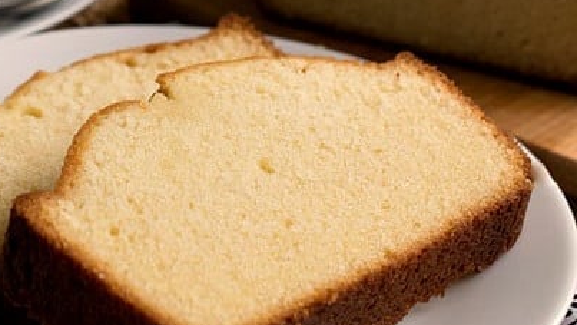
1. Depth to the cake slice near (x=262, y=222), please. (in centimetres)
About 46.5 centimetres.
